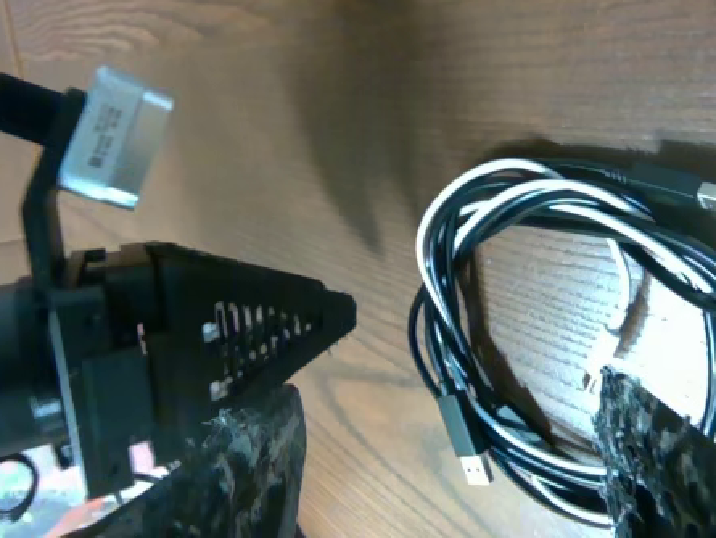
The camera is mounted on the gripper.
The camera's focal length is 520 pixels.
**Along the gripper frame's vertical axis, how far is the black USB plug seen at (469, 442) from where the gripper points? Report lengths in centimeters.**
Go 9.8 centimeters down.

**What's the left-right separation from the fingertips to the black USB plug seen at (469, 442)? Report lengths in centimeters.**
Probably 1.3 centimeters to the right.

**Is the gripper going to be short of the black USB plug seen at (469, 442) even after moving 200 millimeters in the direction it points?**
no

